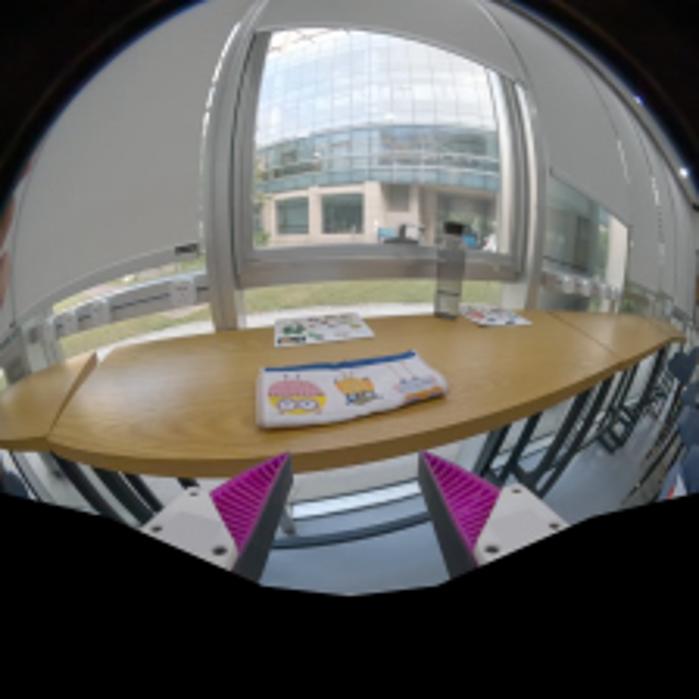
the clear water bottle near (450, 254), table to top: 22.7 centimeters
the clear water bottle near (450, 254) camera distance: 60.7 centimeters
